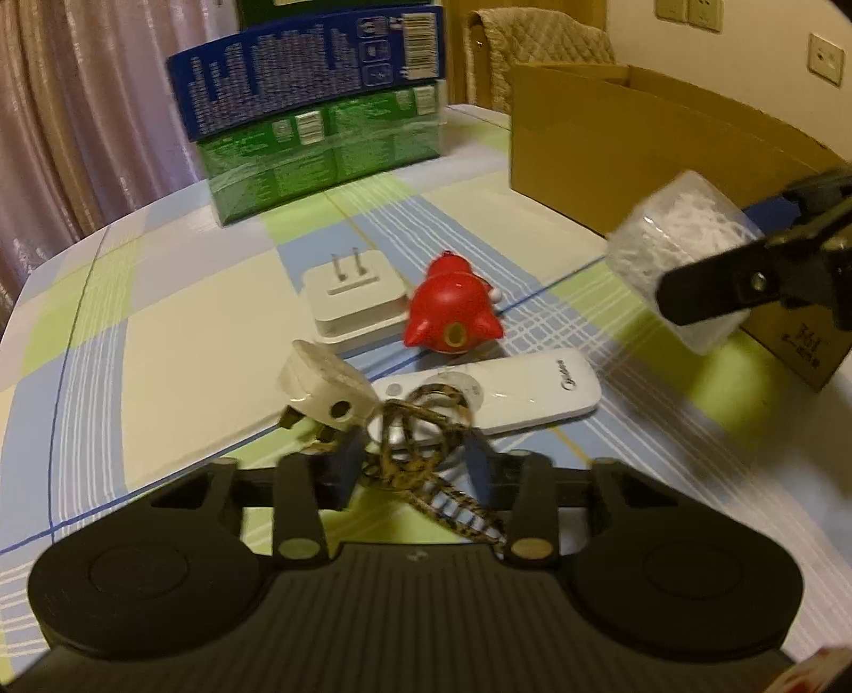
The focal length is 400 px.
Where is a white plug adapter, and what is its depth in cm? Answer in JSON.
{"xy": [356, 297], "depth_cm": 22.2}
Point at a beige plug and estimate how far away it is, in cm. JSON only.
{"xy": [326, 391], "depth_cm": 16.4}
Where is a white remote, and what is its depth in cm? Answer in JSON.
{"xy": [537, 388], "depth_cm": 18.6}
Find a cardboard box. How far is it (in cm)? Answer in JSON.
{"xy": [250, 75], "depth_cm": 27.6}
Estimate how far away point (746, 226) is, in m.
0.133
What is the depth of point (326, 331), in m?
0.217
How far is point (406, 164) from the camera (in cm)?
42.6
